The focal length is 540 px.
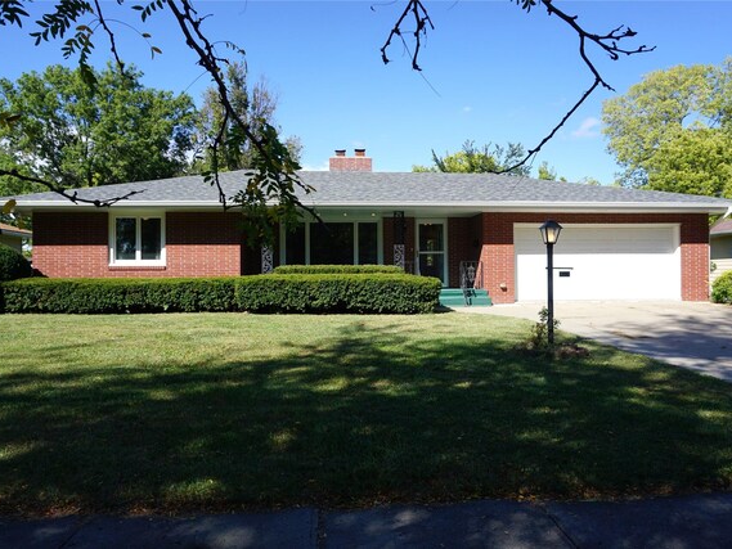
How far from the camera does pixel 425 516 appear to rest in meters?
2.84

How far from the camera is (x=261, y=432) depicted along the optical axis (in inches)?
157

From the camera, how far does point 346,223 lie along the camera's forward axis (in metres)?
16.9

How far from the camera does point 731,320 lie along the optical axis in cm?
1138

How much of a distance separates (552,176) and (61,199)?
99.1 feet

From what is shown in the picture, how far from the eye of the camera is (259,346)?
7720mm

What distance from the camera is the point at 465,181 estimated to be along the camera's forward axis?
1844 cm

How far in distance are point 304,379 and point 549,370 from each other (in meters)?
2.80

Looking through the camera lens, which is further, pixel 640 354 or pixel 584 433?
pixel 640 354

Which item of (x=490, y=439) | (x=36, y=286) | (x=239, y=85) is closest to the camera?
(x=490, y=439)

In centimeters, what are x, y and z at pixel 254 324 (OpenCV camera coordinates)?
(-208, 93, 1006)

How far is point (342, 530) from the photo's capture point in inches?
106

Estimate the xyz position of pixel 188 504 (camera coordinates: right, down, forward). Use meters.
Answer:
(-0.96, 1.25, 2.93)

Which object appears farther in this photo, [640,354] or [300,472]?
[640,354]

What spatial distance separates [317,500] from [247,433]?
1.14 meters

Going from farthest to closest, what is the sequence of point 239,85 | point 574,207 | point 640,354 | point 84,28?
point 239,85
point 574,207
point 640,354
point 84,28

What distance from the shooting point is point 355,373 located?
6.04 m

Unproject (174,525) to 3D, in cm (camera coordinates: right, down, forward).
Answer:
(-97, 127, 274)

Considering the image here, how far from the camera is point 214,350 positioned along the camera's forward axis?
7365mm

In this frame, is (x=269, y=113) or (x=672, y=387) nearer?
(x=672, y=387)

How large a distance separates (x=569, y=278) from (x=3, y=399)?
14.7m

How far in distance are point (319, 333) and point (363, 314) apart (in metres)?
3.33

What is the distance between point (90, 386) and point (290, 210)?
3.90 m
